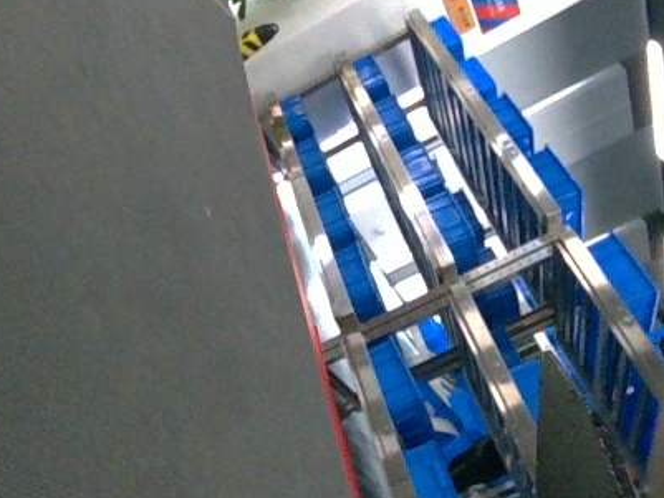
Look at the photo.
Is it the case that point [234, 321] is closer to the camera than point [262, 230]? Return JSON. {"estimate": true}
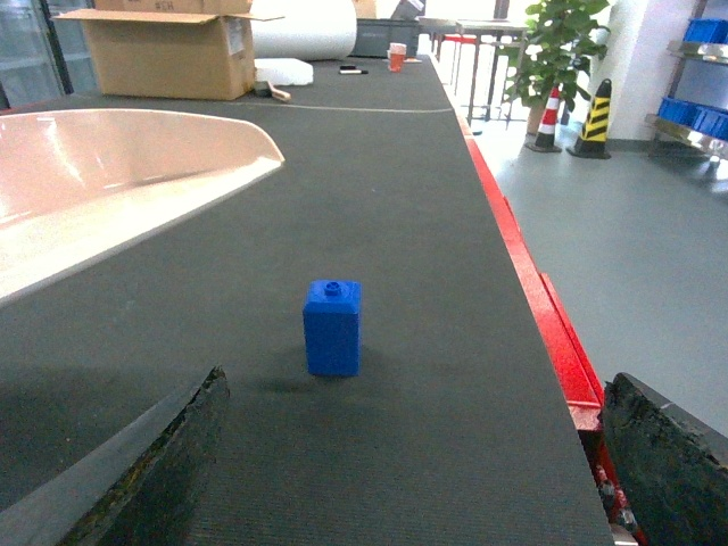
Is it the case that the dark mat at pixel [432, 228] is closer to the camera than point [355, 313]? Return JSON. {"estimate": false}
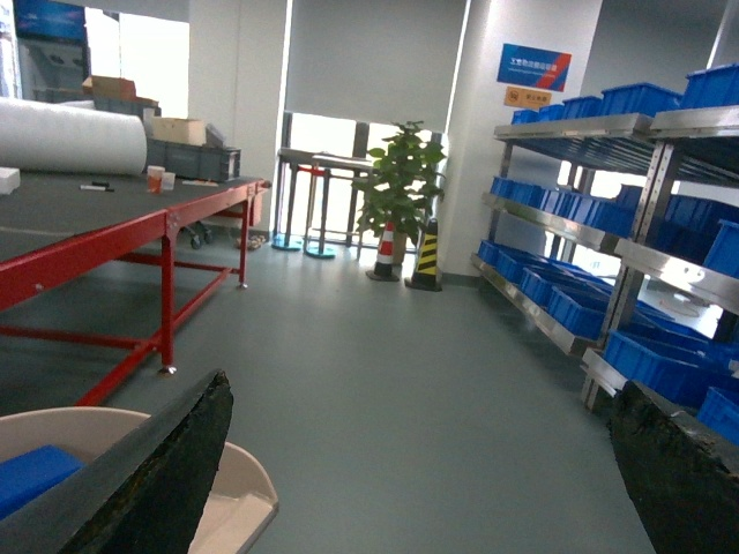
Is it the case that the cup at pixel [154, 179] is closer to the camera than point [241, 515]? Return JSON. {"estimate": false}
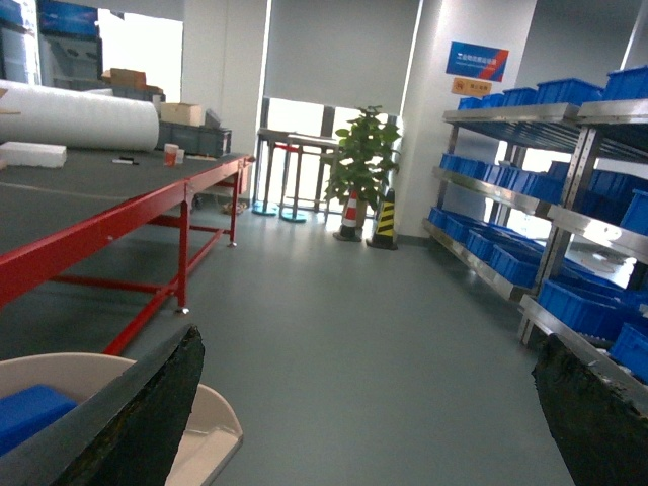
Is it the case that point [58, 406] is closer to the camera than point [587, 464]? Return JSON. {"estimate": false}
